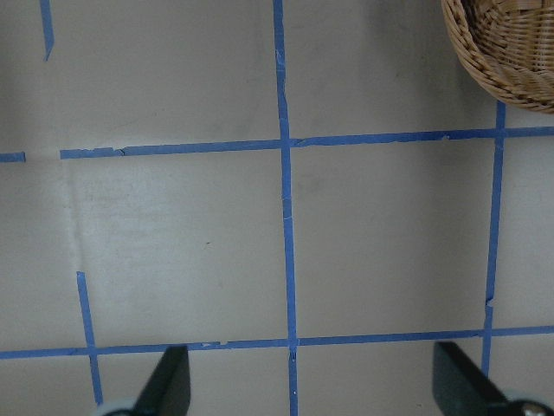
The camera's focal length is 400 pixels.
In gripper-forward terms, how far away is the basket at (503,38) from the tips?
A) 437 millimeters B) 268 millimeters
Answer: B)
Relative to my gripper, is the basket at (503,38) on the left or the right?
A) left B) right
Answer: B)
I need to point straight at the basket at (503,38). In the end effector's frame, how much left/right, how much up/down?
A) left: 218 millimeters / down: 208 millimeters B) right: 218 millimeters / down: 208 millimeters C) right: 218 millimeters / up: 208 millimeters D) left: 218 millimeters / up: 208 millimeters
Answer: C)
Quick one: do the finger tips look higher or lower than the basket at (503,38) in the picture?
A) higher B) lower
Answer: B)
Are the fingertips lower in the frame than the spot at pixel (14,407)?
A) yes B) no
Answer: B)
